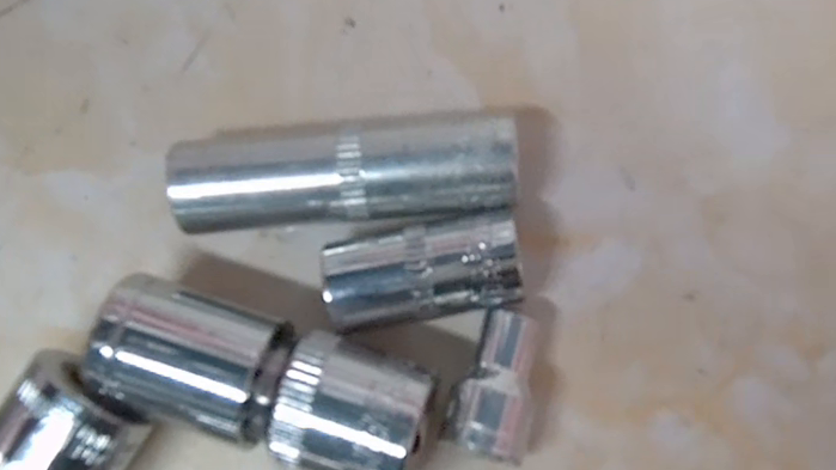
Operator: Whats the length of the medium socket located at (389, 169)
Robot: 4.6 centimetres
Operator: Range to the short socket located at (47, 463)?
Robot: 10.0 centimetres
